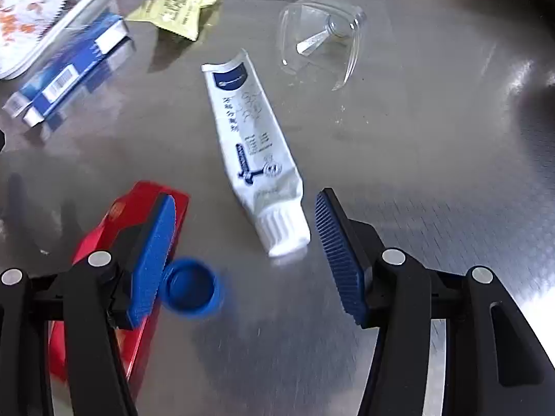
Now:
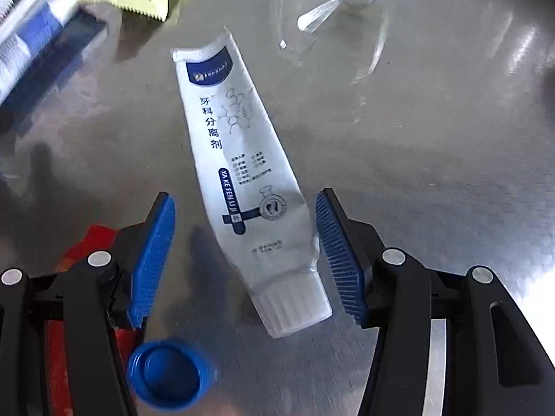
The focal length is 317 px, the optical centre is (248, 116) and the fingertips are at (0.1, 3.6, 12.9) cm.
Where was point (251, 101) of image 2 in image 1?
[261, 100]
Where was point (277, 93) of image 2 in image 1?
[281, 98]
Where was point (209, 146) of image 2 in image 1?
[229, 129]
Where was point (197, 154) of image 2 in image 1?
[221, 134]
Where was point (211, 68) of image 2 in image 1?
[231, 77]
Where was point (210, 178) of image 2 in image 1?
[229, 150]
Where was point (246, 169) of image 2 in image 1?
[255, 145]
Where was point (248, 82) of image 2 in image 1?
[258, 88]
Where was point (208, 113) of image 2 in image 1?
[228, 108]
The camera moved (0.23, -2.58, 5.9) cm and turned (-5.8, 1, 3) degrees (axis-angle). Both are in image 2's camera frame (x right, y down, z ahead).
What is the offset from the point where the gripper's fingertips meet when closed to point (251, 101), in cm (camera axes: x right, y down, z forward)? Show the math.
Same point in image 1: (261, 100)
Lens distortion: small
With the camera's turn undone = (261, 100) rotated by (5.8, -1, -3) degrees = (254, 67)
Shift in y = 67 - 101 = -34 px
Pixels from centre = 67 - 116 = -49 px
Depth = (focal length * move down - pixels from centre * move ahead) / shift = (317 * (-2.58) - (-49) * 5.9) / (-34) = (-817.86 - (-289.1)) / (-34) = -528.76 / (-34) = 15.6 cm
Right of the camera = (x - centre x) * depth / focal length = (251 - 248) * 15.6 / 317 = 0.1 cm
Down from the camera = (y - centre y) * depth / focal length = (101 - 116) * 15.6 / 317 = -0.7 cm
From the fingertips = (right, down, depth) - fingertips = (0.1, -0.7, 15.6) - (0.1, 3.6, 12.9) = (0.0, -4.3, 2.7) cm
Between the fingers? no
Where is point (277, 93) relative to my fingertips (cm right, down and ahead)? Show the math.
Same point in image 1: (281, 98)
Lens distortion: small
With the camera's turn undone = (281, 98) rotated by (5.8, -1, -3) degrees = (274, 64)
Shift in y = 64 - 93 = -29 px
Pixels from centre = 64 - 116 = -52 px
Depth = (focal length * move down - pixels from centre * move ahead) / shift = (317 * (-2.58) - (-52) * 5.9) / (-29) = (-817.86 - (-306.8)) / (-29) = -511.06 / (-29) = 17.6 cm
Right of the camera = (x - centre x) * depth / focal length = (277 - 248) * 17.6 / 317 = 1.6 cm
Down from the camera = (y - centre y) * depth / focal length = (93 - 116) * 17.6 / 317 = -1.3 cm
From the fingertips = (right, down, depth) - fingertips = (1.6, -1.3, 17.6) - (0.1, 3.6, 12.9) = (1.5, -4.9, 4.7) cm
Between the fingers? no
